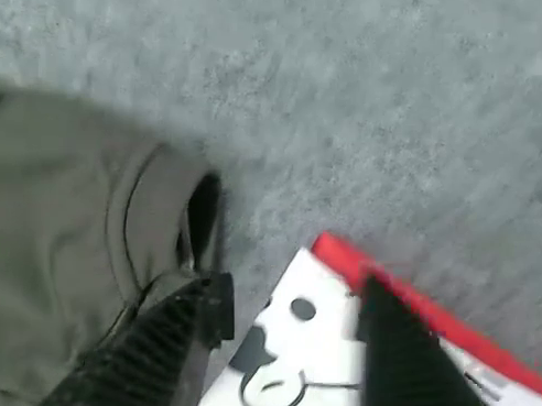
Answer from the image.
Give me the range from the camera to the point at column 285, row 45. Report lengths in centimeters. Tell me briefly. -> Looking through the camera, the point at column 285, row 45 is about 20.6 centimeters away.
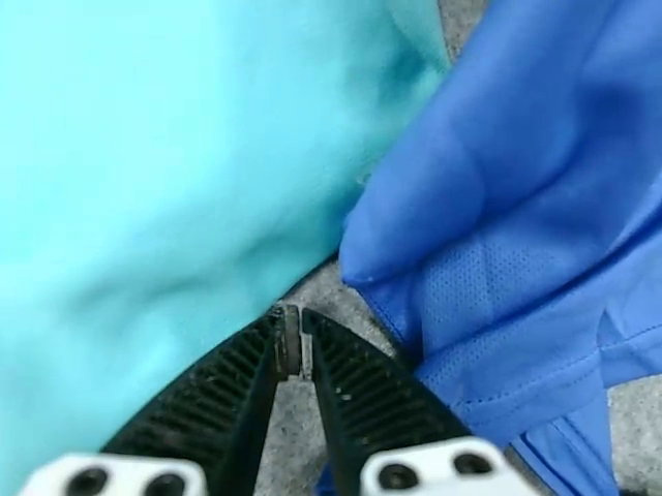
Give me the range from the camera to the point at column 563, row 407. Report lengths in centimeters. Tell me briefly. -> Looking through the camera, the point at column 563, row 407 is about 14.7 centimeters away.
